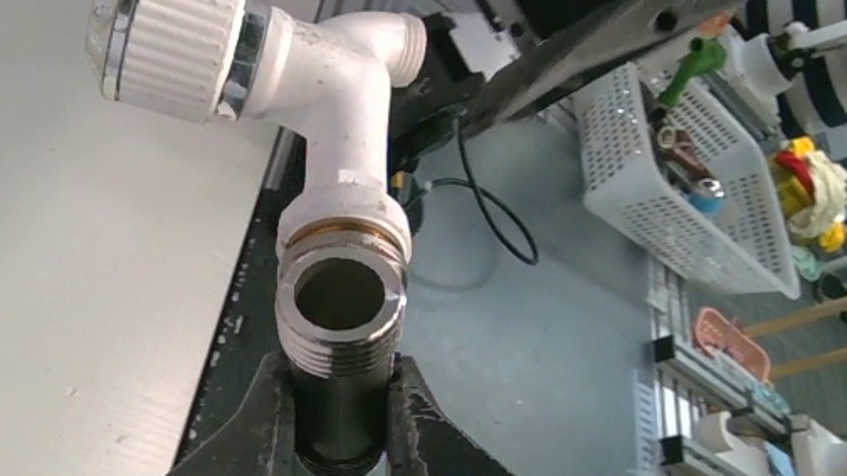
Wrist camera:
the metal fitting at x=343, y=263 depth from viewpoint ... 13.2 cm.
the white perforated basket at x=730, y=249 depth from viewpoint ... 83.6 cm.
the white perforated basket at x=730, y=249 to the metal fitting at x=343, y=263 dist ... 83.0 cm.
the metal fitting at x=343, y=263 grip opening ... 2.0 cm.
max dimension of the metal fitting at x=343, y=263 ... 4.7 cm.
